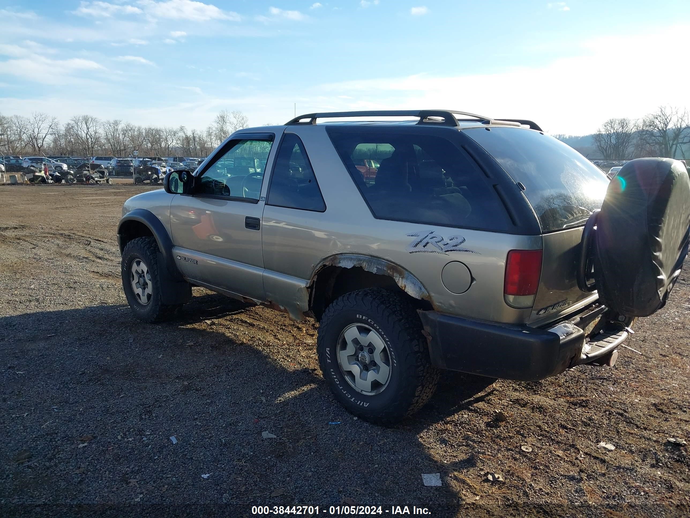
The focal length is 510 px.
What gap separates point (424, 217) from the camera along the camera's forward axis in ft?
10.3

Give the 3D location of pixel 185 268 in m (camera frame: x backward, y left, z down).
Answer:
(-4.95, 1.55, 0.09)

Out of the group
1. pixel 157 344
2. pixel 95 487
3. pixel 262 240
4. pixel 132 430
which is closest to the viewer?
pixel 95 487

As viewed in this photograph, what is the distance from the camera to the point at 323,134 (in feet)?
12.6

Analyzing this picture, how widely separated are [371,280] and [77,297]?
14.7ft

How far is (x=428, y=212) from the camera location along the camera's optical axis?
313 cm

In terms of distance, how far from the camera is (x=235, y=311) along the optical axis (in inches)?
234

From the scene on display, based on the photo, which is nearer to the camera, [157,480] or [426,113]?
[157,480]

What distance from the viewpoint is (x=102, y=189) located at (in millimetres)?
29984

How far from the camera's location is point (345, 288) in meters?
3.95

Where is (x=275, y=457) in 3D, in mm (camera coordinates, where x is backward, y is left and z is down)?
(-3064, 417, 1186)

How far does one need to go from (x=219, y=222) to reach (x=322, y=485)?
2.48m

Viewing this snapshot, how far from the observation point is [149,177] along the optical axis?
38.3m

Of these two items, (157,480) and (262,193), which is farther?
(262,193)

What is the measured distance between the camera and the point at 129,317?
5691 millimetres

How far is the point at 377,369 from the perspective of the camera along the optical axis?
341 cm

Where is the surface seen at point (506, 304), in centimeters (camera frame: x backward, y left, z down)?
(-282, -89, 25)

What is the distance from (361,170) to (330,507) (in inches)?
83.8

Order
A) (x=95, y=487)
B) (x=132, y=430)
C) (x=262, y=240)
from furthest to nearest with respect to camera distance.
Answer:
(x=262, y=240), (x=132, y=430), (x=95, y=487)

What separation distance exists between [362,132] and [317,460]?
2198mm

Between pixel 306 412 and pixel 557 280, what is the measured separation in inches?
74.8

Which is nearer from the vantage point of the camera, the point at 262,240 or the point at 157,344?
the point at 262,240

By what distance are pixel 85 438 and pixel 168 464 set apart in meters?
0.67
